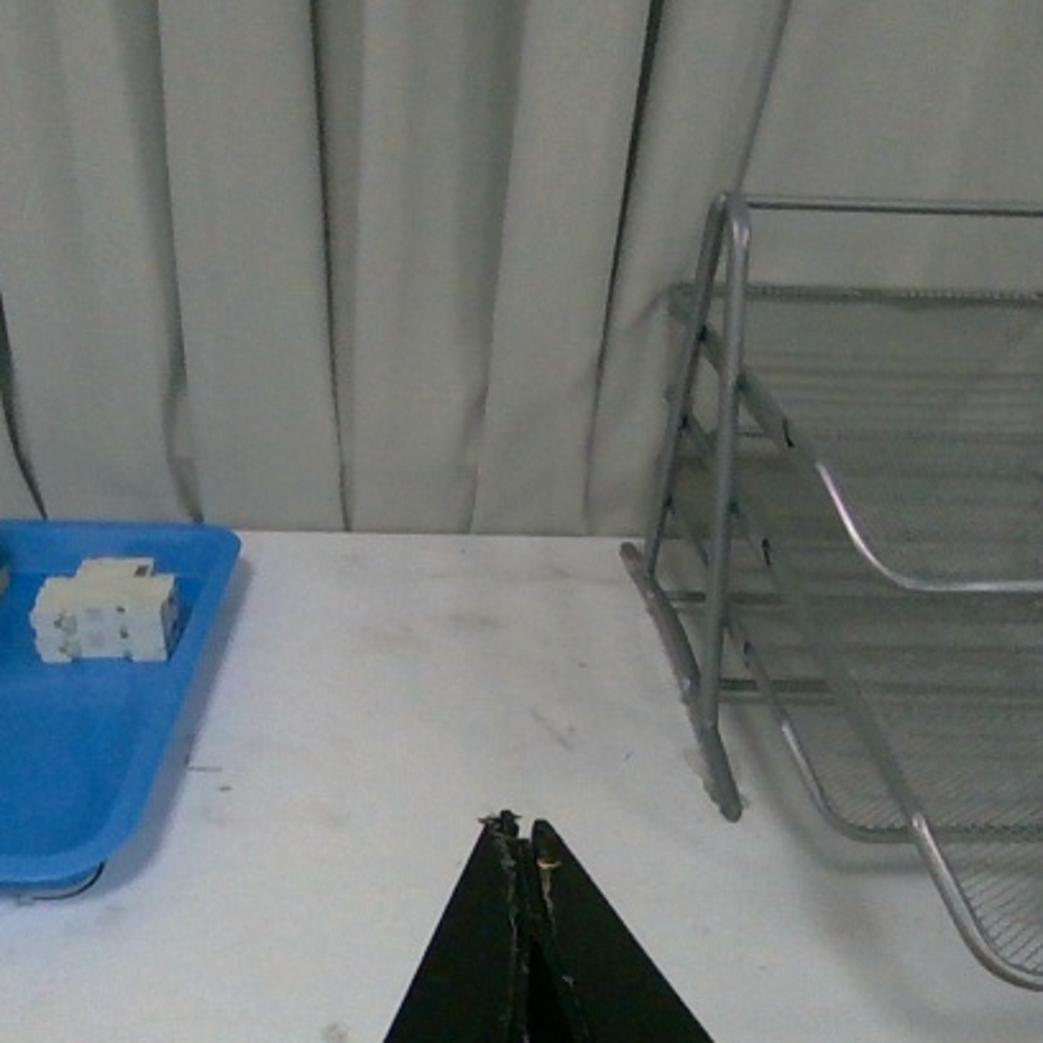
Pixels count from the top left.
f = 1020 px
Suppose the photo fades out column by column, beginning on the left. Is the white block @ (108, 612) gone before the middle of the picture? Yes.
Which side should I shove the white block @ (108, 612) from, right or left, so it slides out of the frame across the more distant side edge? Left.
